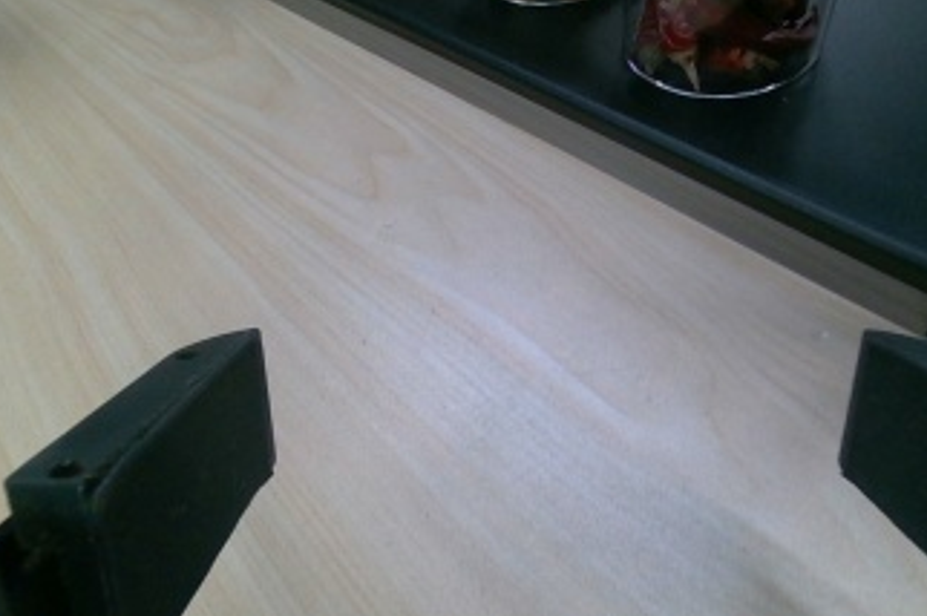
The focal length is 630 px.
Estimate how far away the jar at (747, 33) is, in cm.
19.1
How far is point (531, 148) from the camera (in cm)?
21.3
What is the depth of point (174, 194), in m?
0.229
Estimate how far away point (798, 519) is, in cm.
13.3
